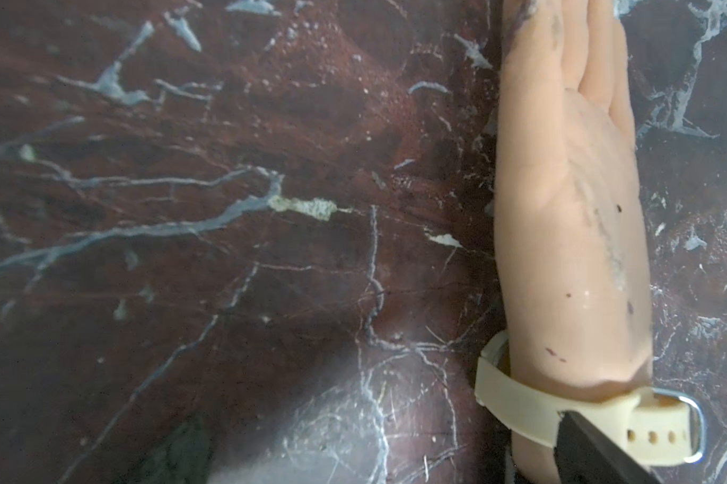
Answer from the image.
### What is the lateral distance, with direction, from the gripper tips to the strap at pixel (645,420)? Roughly is fine. Use a full sentence.
Seen from the wrist camera, the strap at pixel (645,420) is offset from the fingertips by 0.08 m right.

### The strap at pixel (645,420) — depth? Roughly is fine. Use a full sentence.
Along the camera's viewing axis, the strap at pixel (645,420) is 0.10 m out.

